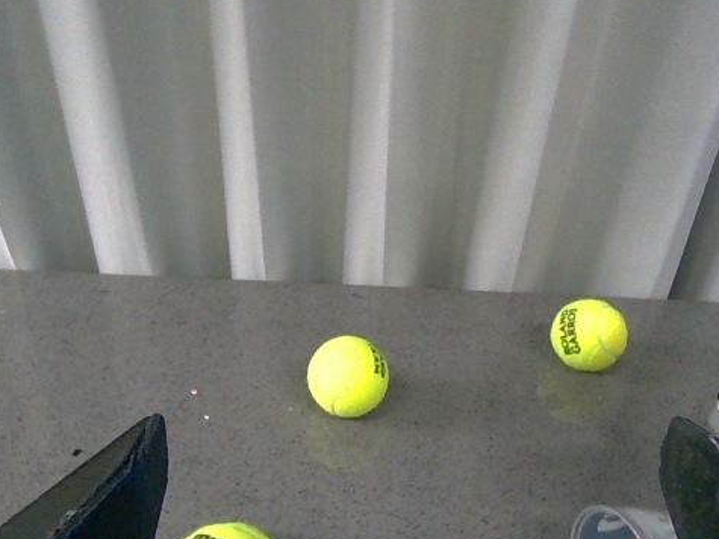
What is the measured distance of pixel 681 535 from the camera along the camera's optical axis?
0.09 metres

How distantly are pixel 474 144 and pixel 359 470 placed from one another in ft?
1.21

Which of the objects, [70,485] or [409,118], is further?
[409,118]

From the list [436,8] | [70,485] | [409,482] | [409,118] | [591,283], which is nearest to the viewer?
[70,485]

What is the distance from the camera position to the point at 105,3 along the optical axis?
22.13 inches

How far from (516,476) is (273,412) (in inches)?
8.08

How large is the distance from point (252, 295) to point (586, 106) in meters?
0.41

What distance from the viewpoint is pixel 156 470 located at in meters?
0.09

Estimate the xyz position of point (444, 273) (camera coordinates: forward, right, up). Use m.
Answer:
(0.734, 0.102, -0.005)

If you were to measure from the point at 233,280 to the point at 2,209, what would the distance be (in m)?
0.26

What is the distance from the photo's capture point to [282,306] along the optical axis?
0.66 metres

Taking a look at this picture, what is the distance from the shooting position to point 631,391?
56.9 centimetres

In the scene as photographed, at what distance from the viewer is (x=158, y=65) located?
617 millimetres

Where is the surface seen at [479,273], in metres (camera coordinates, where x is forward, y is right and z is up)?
(0.715, 0.141, -0.005)

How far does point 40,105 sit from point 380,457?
1.640ft

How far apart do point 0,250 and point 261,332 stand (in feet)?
1.07

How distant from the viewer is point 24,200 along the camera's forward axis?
2.228ft

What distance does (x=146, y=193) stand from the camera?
26.13 inches

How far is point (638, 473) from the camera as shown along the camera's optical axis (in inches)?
18.53

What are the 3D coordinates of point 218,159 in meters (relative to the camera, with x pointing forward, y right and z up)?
(0.659, -0.152, 0.117)

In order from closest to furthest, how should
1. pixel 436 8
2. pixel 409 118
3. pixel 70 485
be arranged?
1. pixel 70 485
2. pixel 436 8
3. pixel 409 118

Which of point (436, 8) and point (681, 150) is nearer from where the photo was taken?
point (436, 8)

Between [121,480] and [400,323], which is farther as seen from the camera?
[400,323]
